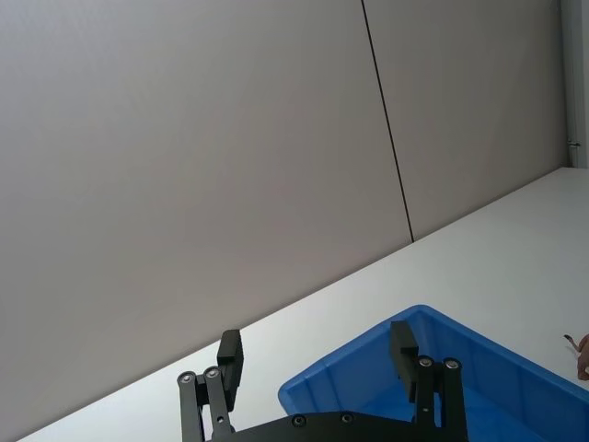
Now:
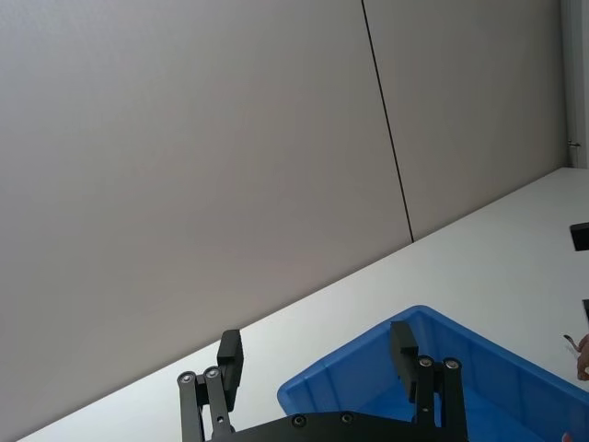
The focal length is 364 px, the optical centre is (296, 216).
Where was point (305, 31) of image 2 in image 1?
[305, 31]
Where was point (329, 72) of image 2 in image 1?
[330, 71]
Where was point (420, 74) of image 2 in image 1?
[420, 73]
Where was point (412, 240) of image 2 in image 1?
[412, 240]
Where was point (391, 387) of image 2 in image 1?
[392, 386]
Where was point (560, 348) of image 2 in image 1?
[561, 348]
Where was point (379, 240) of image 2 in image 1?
[379, 240]
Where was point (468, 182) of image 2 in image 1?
[468, 182]
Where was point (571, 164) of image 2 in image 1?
[571, 164]
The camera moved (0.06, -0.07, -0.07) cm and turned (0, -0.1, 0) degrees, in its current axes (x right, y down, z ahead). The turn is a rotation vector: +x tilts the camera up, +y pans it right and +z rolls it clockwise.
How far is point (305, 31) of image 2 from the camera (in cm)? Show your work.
Match in image 1: (305, 31)
Lens distortion: small
Corrected for the turn = (305, 31) rotated by (0, 0.1, 0) degrees = (306, 31)
Shift in x = 306 - 305 = 1 px, too small to triangulate
Depth ≈ 53.1 cm
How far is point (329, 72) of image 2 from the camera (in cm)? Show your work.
Match in image 1: (330, 71)
Lens distortion: small
Corrected for the turn = (330, 71) rotated by (0, 0.1, 0) degrees = (331, 71)
Shift in x = 331 - 329 = 2 px, too small to triangulate
Depth ≈ 55.6 cm
